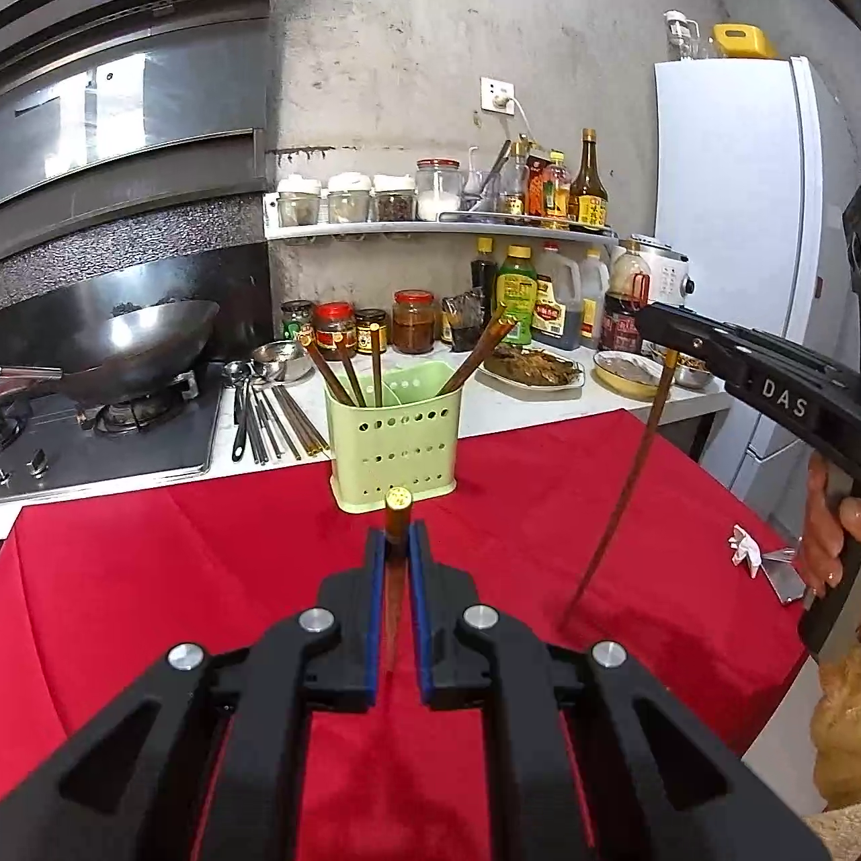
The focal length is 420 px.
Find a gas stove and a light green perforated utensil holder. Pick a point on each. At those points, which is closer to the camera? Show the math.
Gas stove: at (95, 449), depth ≈ 54.9 cm
Light green perforated utensil holder: at (405, 443), depth ≈ 43.2 cm
Compare the depths: 43.2 < 54.9
Closer: light green perforated utensil holder
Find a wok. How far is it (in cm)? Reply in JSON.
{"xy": [114, 361], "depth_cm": 46.1}
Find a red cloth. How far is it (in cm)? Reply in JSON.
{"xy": [95, 586], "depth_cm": 33.6}
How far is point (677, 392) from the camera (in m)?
0.754
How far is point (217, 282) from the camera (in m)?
0.769
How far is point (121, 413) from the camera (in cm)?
60.2
